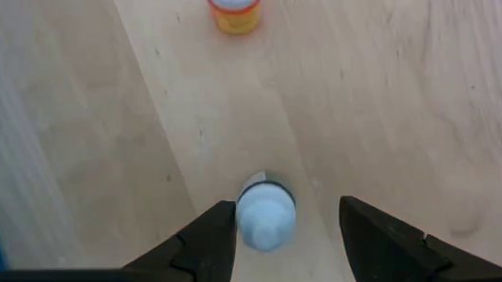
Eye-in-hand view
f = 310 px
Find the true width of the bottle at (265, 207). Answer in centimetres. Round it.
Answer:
2
